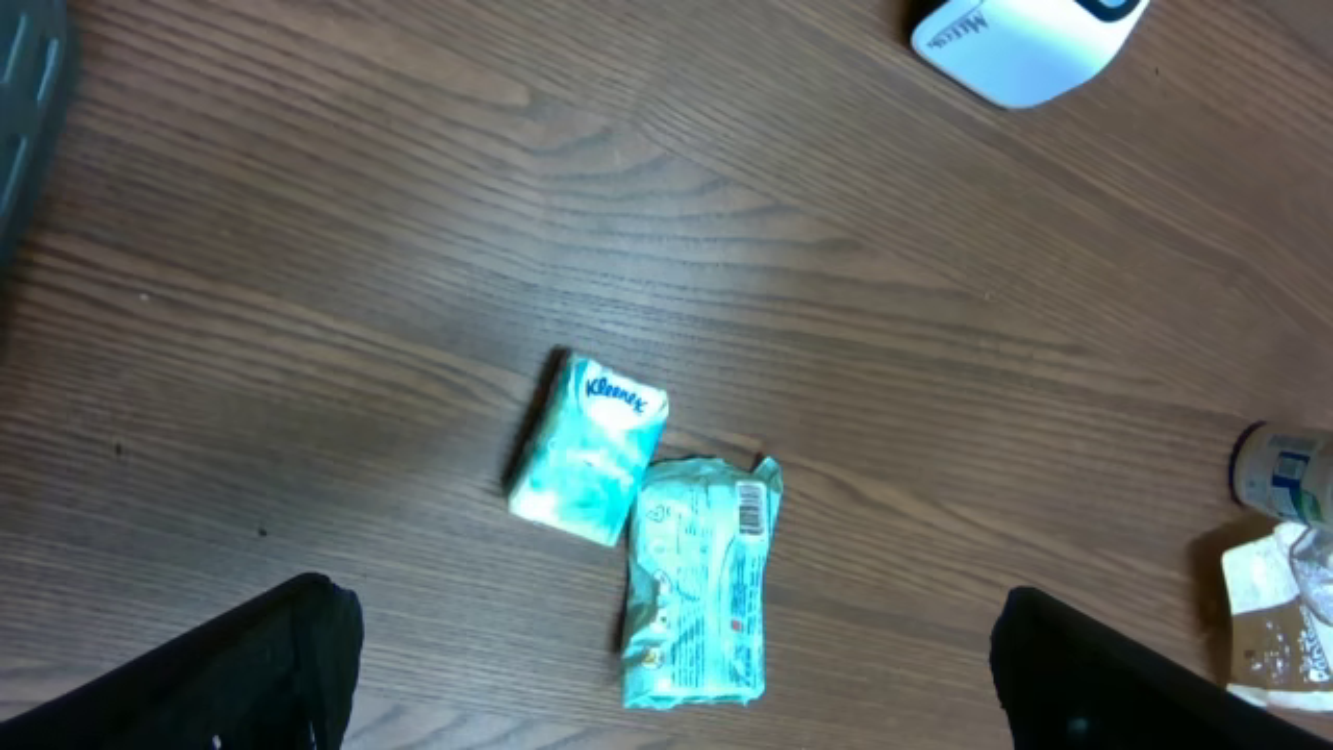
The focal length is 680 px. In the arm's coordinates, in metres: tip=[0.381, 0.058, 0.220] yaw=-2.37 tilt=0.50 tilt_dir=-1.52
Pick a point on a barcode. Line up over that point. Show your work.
Barcode: at (746, 490)
Where the gripper would land: (495, 403)
Gap right in the image ≈ 0.117 m
Gap up in the image ≈ -0.044 m
Image right, in the arm's axes = (cos(yaw), sin(yaw)) = (cos(-2.37), sin(-2.37)) = (-0.717, -0.697)
Image up, in the arm's axes = (-sin(yaw), cos(yaw)) = (0.697, -0.717)
Move = gap right × image right + gap up × image up = 0.117 × (-0.717, -0.697) + (-0.044) × (0.697, -0.717) = (-0.115, -0.050) m
Target = tip + move = (0.381, 0.058) + (-0.115, -0.050) = (0.266, 0.008) m
Length of the move = √((-0.115)² + (-0.050)²) = 0.125 m
Lined up before the move (within 0.02 m)? 0.125 ≥ 0.02, so no
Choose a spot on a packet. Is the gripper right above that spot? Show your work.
Packet: at (705, 509)
Where the gripper would land: (495, 403)
Gap right in the image ≈ 0.093 m
Gap up in the image ≈ -0.050 m
Image right, in the arm's axes = (cos(yaw), sin(yaw)) = (cos(-2.37), sin(-2.37)) = (-0.717, -0.697)
Image up, in the arm's axes = (-sin(yaw), cos(yaw)) = (0.697, -0.717)
Move = gap right × image right + gap up × image up = 0.093 × (-0.717, -0.697) + (-0.050) × (0.697, -0.717) = (-0.102, -0.029) m
Target = tip + move = (0.381, 0.058) + (-0.102, -0.029) = (0.279, 0.029) m
Length of the move = √((-0.102)² + (-0.029)²) = 0.106 m
Lined up (within 0.02 m)? 0.106 ≥ 0.02, so no
